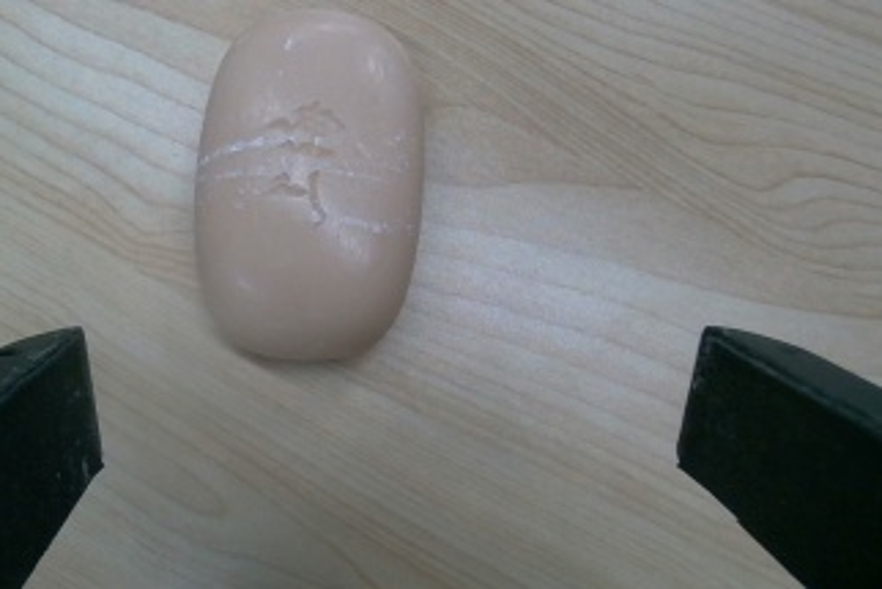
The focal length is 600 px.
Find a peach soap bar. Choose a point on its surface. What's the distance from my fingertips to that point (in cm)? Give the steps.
Where the fingertips would meet: pixel (402, 363), depth: about 11.2 cm
Peach soap bar: pixel (310, 182), depth: about 14.3 cm
Forward = object depth - fingertip depth = 14.3 - 11.2 = 3.1 cm
Right of the fingertips: about -1.9 cm
Down from the fingertips: about -4.2 cm
Distance = sqrt(forward^2 + right^2 + down^2) = sqrt(3.1^2 + (-1.9)^2 + (-4.2)^2) = 5.6 cm
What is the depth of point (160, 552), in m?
0.162
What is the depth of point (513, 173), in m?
0.169
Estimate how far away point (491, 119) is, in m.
0.170
